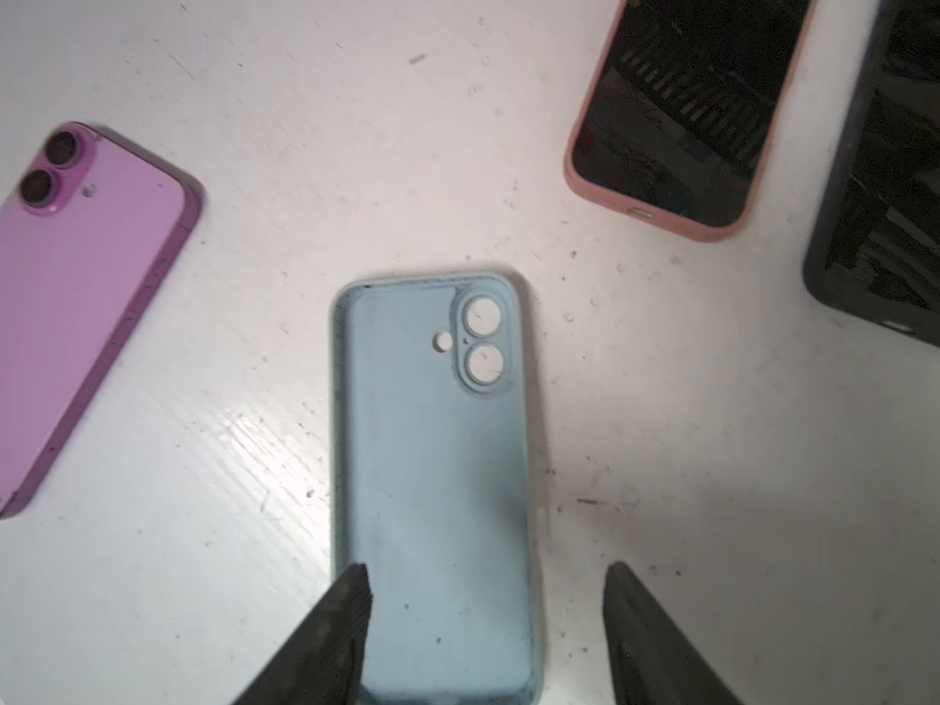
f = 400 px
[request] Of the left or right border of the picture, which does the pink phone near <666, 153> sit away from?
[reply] Left.
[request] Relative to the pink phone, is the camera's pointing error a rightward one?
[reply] No.
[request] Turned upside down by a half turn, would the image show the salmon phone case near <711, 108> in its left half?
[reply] Yes.
